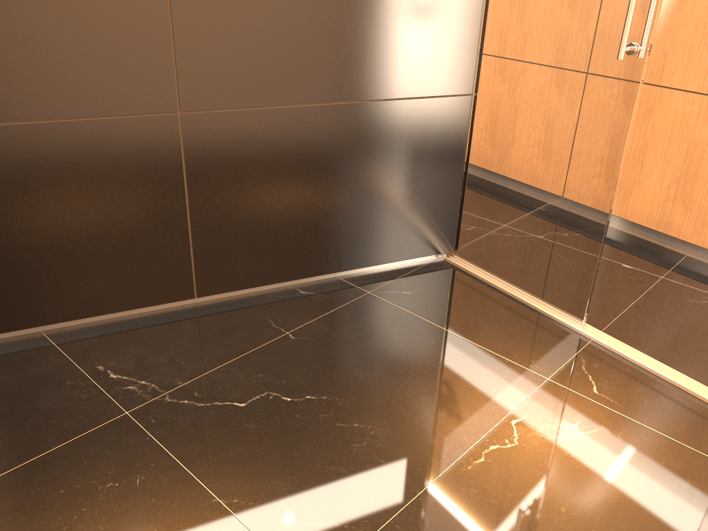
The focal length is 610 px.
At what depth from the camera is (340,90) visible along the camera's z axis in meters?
2.79

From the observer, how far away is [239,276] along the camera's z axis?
2.97 metres

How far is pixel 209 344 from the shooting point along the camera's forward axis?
8.77 ft

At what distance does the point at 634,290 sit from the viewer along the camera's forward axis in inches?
129

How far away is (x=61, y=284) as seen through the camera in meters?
2.62

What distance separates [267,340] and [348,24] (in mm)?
1432

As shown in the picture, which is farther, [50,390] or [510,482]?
[50,390]

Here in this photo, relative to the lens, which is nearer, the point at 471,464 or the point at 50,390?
the point at 471,464

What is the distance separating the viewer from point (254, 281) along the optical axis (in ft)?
9.90

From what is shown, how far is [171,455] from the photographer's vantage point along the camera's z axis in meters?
2.07

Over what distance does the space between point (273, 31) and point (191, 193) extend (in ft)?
2.54

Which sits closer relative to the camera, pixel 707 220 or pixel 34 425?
pixel 34 425

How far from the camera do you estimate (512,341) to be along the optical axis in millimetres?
2779

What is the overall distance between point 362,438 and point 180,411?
69cm

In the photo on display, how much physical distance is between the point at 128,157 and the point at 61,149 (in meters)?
0.25

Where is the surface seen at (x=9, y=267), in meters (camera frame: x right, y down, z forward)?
(-1.40, 0.01, 2.50)

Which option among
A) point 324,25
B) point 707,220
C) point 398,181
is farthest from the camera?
point 707,220

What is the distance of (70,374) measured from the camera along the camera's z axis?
8.04 feet

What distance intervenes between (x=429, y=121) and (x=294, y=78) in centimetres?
75

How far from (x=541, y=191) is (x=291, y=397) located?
4.97 ft

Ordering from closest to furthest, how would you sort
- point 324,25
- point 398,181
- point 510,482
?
1. point 510,482
2. point 324,25
3. point 398,181

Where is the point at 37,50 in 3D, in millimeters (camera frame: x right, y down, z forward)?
(-1147, -778, 2222)

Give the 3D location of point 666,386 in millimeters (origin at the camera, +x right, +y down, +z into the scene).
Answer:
(1283, 499, 2520)
